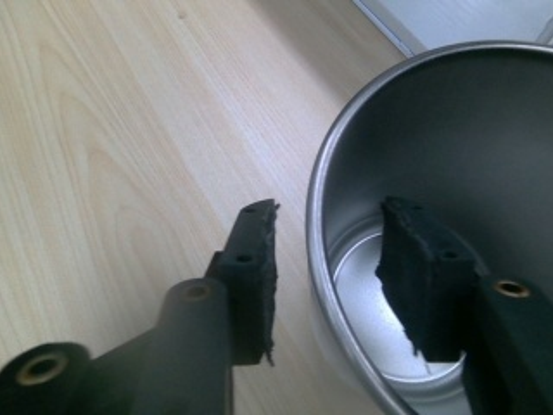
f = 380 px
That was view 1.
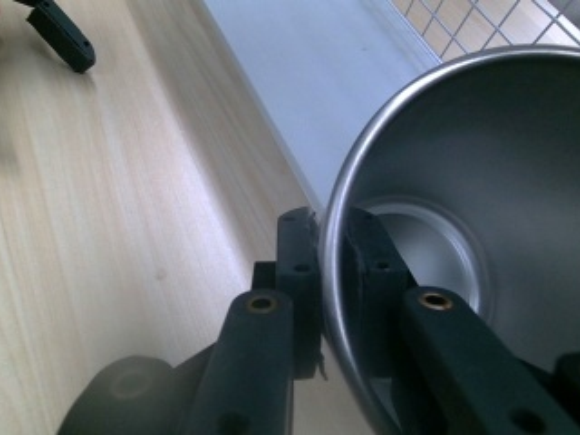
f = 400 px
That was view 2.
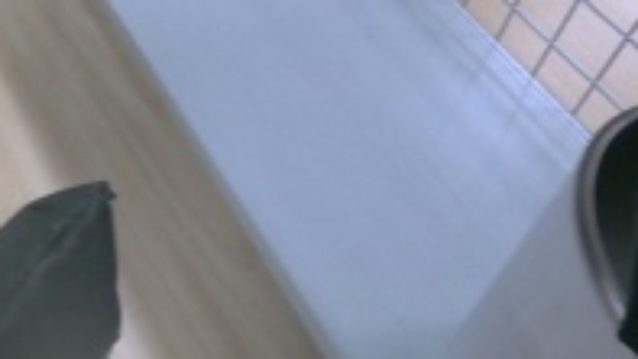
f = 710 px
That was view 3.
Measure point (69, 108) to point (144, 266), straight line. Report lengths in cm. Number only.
7.9
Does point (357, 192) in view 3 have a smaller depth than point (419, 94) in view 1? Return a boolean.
False
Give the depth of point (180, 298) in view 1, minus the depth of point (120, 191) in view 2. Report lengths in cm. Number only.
-15.3
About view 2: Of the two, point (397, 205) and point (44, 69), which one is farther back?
point (44, 69)
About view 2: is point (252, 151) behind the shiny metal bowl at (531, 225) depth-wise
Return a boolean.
True
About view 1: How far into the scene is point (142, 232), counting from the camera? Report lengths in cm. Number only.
17.7
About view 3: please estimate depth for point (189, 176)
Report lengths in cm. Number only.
26.7
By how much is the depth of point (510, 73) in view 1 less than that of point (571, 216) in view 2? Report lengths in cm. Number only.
5.3
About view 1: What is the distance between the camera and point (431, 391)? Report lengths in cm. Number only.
14.2
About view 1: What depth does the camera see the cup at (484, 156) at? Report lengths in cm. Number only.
10.9
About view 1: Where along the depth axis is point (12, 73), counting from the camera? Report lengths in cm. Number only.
21.8
